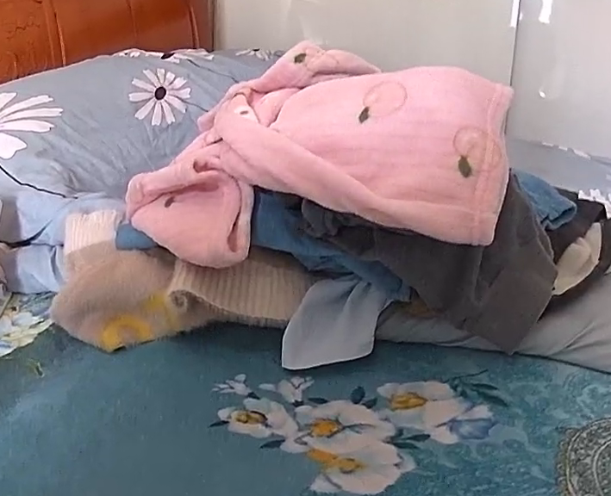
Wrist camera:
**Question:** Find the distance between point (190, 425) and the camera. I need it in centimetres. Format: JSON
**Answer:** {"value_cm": 41}

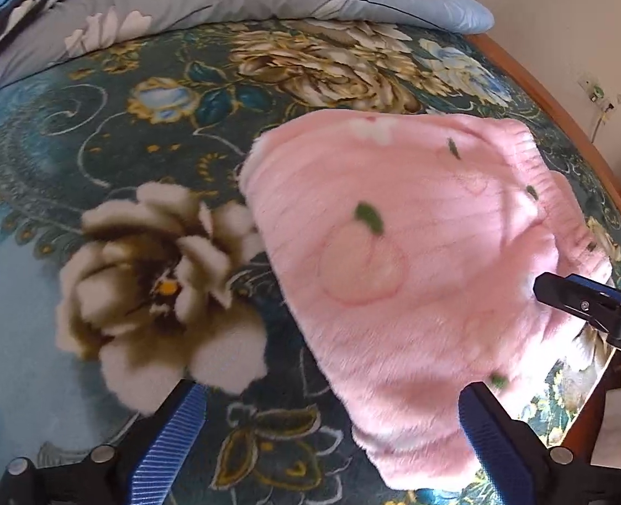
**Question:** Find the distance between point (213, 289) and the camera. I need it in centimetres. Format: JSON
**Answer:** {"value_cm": 22}

